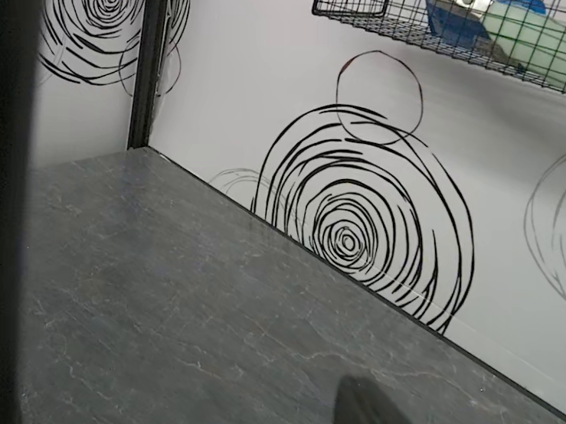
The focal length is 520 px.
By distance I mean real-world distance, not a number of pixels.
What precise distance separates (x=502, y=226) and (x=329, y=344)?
23.2 centimetres

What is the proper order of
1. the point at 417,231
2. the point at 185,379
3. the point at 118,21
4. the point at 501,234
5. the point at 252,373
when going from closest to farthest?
the point at 185,379 → the point at 252,373 → the point at 501,234 → the point at 417,231 → the point at 118,21

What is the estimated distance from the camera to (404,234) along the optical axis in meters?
0.715

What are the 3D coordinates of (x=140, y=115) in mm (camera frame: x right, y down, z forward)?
(-270, -167, 927)

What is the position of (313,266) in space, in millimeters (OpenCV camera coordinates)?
(32, 62, 715)

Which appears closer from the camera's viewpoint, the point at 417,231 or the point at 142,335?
the point at 142,335

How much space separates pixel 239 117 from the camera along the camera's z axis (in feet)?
2.745

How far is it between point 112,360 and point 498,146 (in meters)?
0.464

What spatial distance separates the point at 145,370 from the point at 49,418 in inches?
3.68

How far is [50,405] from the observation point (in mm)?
424

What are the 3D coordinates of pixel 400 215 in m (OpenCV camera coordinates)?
(0.142, -0.002, 0.714)

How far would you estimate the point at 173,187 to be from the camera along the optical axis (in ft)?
2.617

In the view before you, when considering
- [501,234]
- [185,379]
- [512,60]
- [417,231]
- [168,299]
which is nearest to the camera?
[512,60]

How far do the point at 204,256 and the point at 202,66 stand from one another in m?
0.352

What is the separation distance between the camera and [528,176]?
62.1cm

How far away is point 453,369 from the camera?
0.623m

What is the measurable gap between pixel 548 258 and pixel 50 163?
70.3cm

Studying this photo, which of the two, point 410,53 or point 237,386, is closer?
point 237,386

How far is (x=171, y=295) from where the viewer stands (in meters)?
0.580

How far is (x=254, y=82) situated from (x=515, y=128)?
0.363 meters

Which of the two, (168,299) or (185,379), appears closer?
(185,379)

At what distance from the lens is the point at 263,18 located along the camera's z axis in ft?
2.529

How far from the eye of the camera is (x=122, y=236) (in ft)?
2.127
